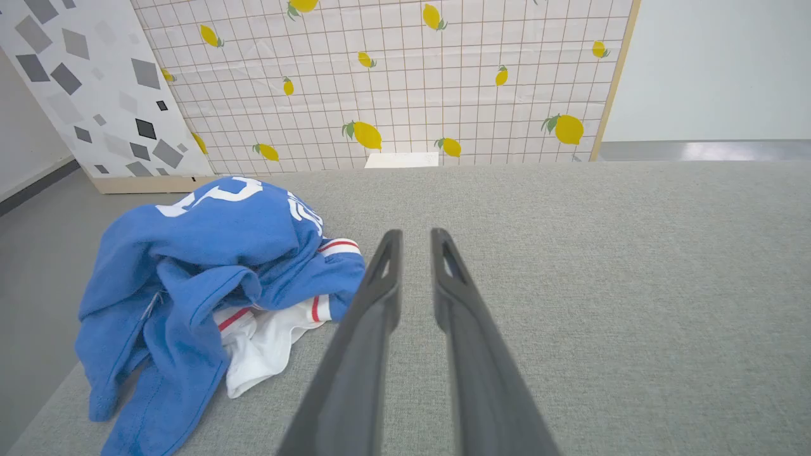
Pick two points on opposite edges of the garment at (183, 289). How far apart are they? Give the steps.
True size ~ 15.7 cm
Edge pixels: (125, 213), (255, 384)
Apparent size = sqrt((255 - 125)**2 + (384 - 213)**2) = 215 px
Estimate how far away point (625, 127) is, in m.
1.03
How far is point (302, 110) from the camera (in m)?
0.91
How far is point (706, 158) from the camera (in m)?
1.06
